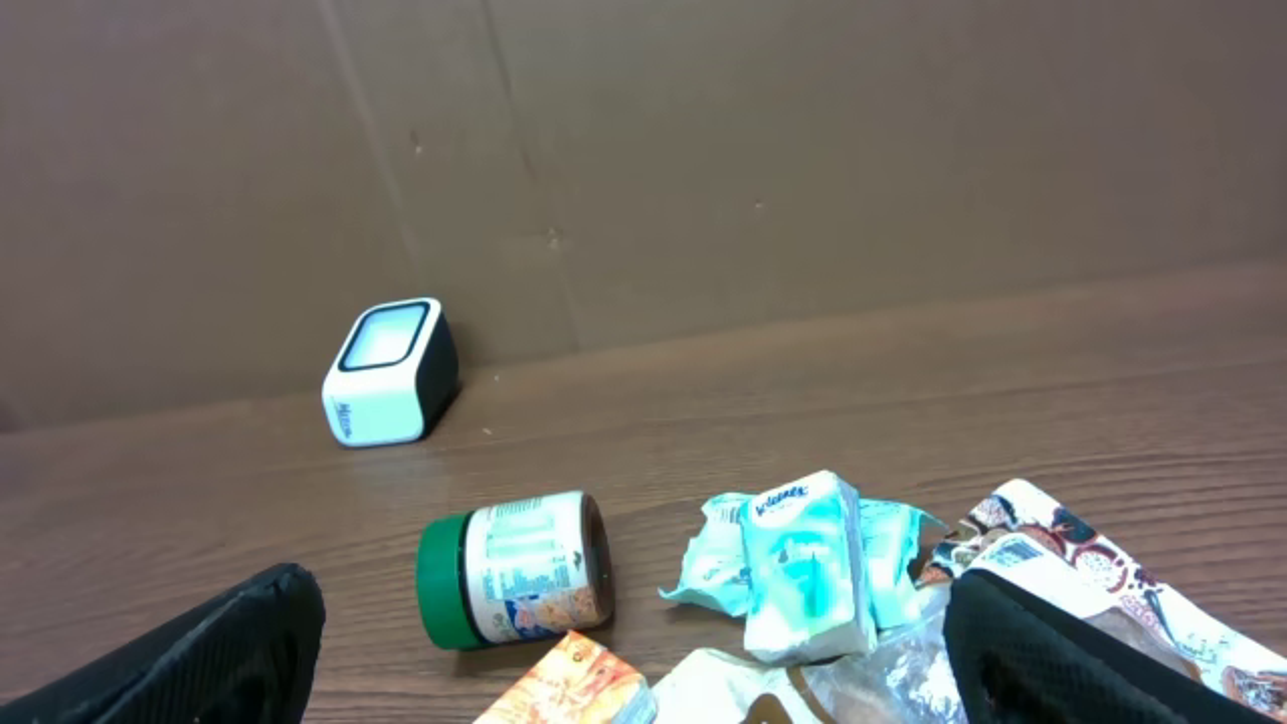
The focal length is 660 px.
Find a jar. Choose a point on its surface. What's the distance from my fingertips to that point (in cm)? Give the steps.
Where the fingertips would meet: pixel (636, 599), depth: about 9.5 cm
Jar: pixel (511, 560), depth: about 30.1 cm
Ahead = object depth - fingertip depth = 30.1 - 9.5 = 20.6 cm
Right of the fingertips: about -5.8 cm
Down from the fingertips: about 5.8 cm
Distance = sqrt(ahead^2 + right^2 + down^2) = sqrt(20.6^2 + (-5.8)^2 + 5.8^2) = 22.2 cm
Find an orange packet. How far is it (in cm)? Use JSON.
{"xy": [584, 686], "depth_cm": 27.1}
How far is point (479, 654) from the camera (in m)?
0.331
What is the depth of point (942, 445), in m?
0.404
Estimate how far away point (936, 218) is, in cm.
56.2
